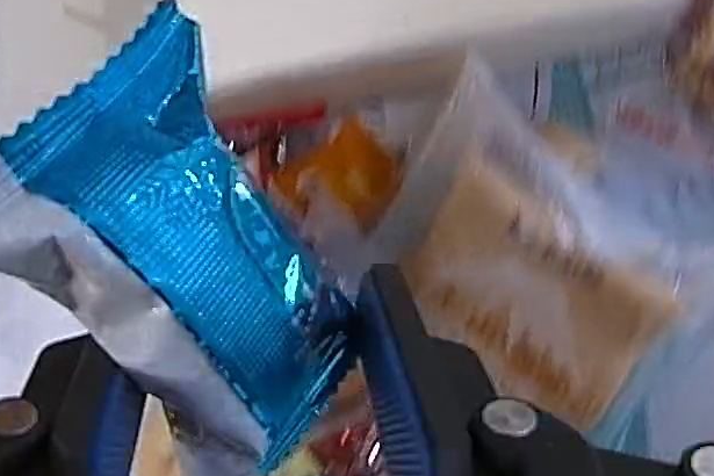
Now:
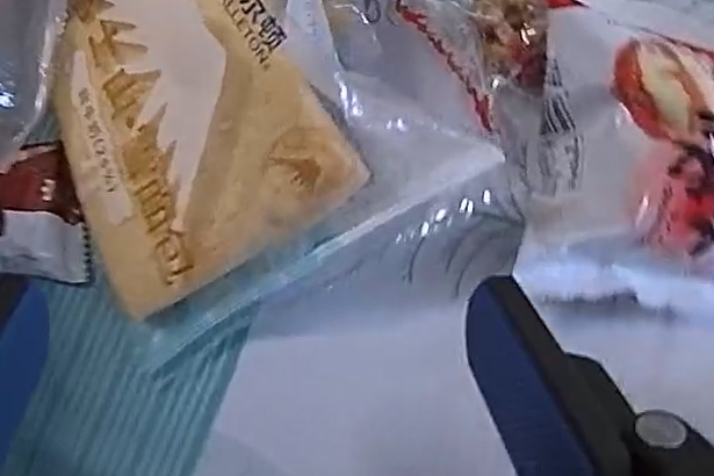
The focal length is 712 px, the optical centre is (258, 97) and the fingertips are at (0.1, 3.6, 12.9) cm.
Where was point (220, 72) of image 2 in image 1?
[562, 297]
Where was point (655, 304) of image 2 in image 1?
out of view
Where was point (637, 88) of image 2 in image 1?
out of view
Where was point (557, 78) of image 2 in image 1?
out of view
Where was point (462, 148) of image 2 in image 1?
out of view
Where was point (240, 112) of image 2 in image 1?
[585, 313]
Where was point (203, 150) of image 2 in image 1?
[572, 343]
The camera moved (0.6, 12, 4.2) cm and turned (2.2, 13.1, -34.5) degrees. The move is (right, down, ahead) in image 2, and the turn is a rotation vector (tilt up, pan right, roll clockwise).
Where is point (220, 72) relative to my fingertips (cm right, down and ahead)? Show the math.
Match in image 1: (562, 297)
Lens distortion: too large to triangulate
Depth by eye ≈ 19.9 cm
Right of the camera = (x - centre x) * depth / focal length = (220 - 258) * 19.9 / 712 = -1.1 cm
Down from the camera = (y - centre y) * depth / focal length = (72 - 97) * 19.9 / 712 = -0.7 cm
Offset = (right, down, depth) - fingertips = (-1.1, -0.7, 19.9) - (0.1, 3.6, 12.9) = (-1.2, -4.3, 7.0) cm
Is that point where the fingertips would close? no
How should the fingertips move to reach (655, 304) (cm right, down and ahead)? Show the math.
Match in image 1: out of view, so can't triangulate
Depth by eye ≈ 21.2 cm
Right of the camera ≈ 13.8 cm
Down from the camera ≈ 7.2 cm
Offset = (right, down, depth) - fingertips = (13.8, 7.2, 21.2) - (0.1, 3.6, 12.9) = (13.7, 3.6, 8.3) cm
Is that point where the fingertips would close? no
